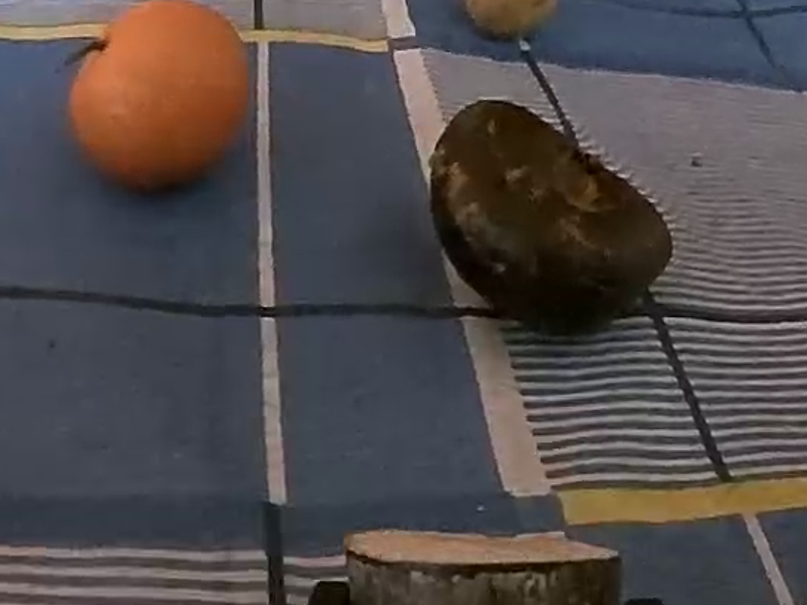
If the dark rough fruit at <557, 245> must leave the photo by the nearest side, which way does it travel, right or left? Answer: right
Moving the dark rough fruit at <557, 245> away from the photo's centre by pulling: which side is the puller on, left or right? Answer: right
